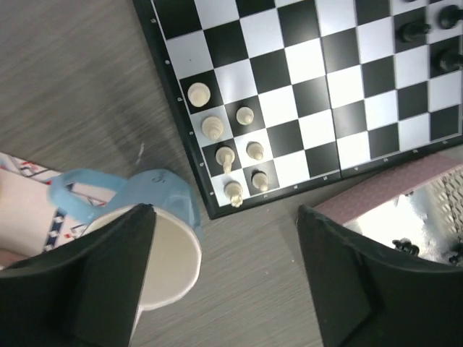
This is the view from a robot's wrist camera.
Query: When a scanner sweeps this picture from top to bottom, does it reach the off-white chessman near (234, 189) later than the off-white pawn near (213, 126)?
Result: yes
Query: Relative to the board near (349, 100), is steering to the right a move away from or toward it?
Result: toward
